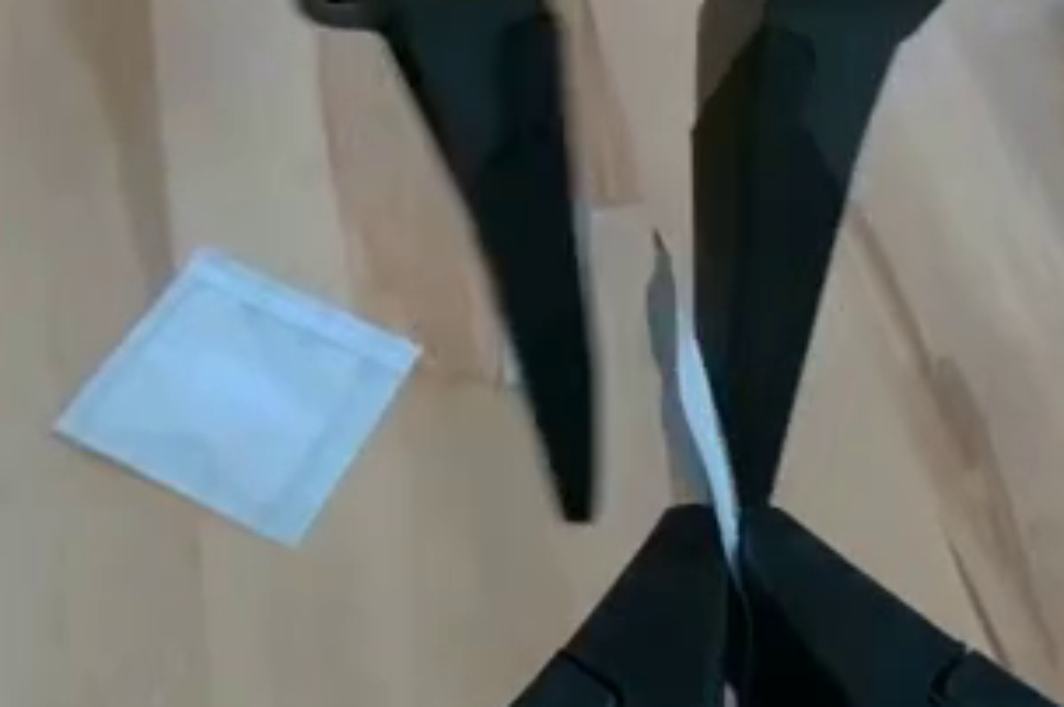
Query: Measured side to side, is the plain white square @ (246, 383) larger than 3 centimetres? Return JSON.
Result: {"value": true}
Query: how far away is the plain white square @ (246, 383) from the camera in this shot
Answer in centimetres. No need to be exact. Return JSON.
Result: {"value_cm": 28}
